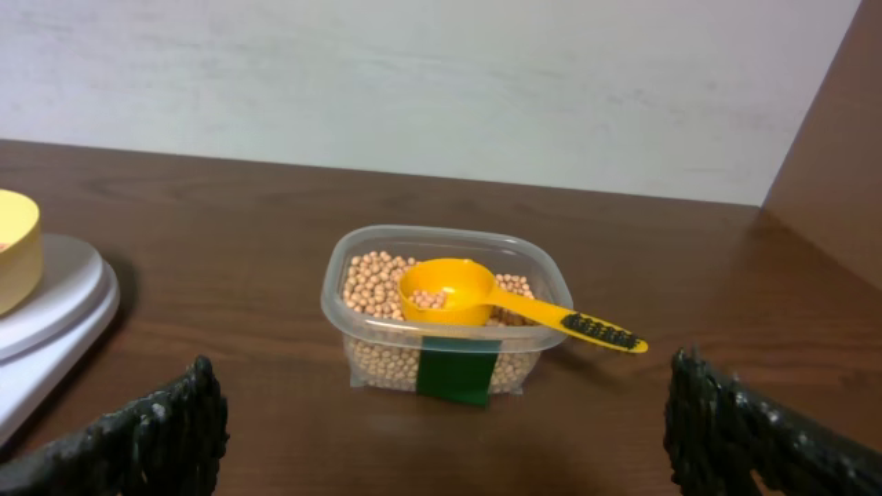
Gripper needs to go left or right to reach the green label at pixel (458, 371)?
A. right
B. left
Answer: A. right
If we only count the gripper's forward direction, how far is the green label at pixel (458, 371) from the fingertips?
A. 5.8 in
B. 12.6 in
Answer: A. 5.8 in
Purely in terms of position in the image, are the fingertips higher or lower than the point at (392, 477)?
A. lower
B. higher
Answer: B. higher
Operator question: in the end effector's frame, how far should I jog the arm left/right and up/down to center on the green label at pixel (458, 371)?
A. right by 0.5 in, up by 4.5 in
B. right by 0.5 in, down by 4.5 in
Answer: B. right by 0.5 in, down by 4.5 in
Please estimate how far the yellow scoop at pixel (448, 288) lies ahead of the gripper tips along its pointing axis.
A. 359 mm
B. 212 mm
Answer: B. 212 mm
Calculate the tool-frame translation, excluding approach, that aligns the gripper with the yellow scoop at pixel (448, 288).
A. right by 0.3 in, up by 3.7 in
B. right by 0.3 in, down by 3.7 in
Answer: B. right by 0.3 in, down by 3.7 in
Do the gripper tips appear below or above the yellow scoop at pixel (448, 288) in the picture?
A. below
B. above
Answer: A. below
